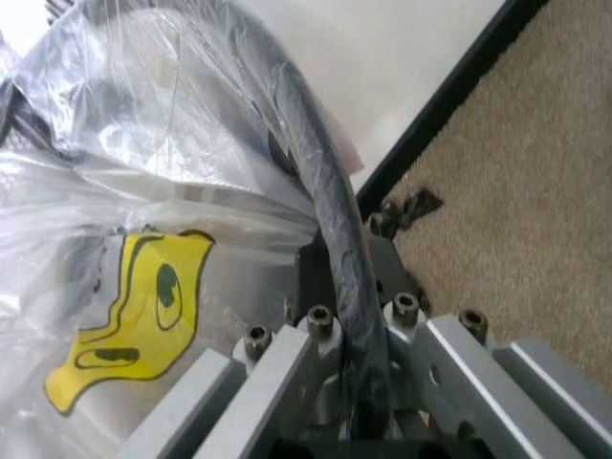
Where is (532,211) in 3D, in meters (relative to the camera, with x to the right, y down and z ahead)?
(0.283, -0.020, 0.379)

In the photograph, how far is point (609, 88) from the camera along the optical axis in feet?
1.144

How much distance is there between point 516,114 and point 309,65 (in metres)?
0.286

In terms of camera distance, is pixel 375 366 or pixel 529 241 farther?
pixel 529 241

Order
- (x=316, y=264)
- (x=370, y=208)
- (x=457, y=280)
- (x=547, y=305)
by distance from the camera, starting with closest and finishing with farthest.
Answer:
(x=316, y=264) → (x=547, y=305) → (x=457, y=280) → (x=370, y=208)

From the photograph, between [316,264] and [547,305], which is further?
[547,305]

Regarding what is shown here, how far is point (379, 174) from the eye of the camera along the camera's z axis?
1.708 feet

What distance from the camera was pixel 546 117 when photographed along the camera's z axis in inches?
15.33

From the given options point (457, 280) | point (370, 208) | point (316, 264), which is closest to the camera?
point (316, 264)

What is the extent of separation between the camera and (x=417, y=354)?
82mm

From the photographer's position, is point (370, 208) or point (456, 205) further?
point (370, 208)

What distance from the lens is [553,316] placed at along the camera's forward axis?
34.0 cm

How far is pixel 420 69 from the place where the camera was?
1.432ft

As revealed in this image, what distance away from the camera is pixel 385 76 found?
0.428 m

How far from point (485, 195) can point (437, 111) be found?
0.400ft

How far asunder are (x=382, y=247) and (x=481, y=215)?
0.379 meters

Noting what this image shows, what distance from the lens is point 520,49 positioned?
0.429m

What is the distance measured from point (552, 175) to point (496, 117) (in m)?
0.100

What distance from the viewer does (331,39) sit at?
1.254 feet

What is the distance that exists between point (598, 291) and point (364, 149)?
30.6 centimetres

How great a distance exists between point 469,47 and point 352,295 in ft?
1.526

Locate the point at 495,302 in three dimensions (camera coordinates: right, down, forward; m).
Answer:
(0.242, 0.066, 0.387)

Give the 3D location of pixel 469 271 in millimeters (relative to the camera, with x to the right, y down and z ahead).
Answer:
(226, 39, 420)
